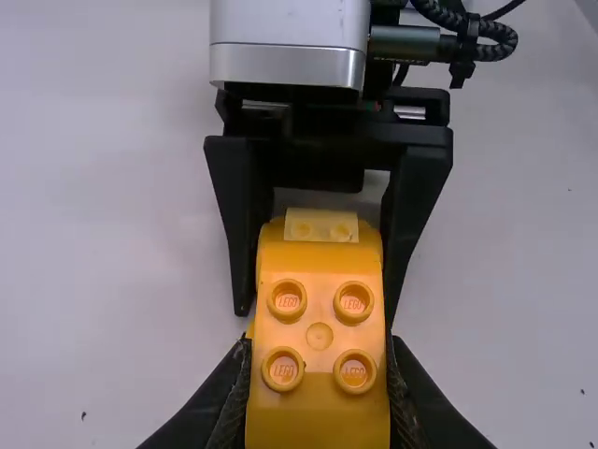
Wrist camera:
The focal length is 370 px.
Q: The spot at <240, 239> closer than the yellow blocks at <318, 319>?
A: no
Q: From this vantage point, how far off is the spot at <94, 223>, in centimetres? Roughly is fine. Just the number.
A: 20
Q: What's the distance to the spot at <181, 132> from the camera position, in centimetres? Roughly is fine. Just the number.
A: 25
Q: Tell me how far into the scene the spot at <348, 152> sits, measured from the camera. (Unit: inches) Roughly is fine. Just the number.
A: 6
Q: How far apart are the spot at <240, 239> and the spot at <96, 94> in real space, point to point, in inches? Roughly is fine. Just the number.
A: 8
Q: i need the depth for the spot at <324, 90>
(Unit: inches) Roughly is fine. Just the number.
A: 4
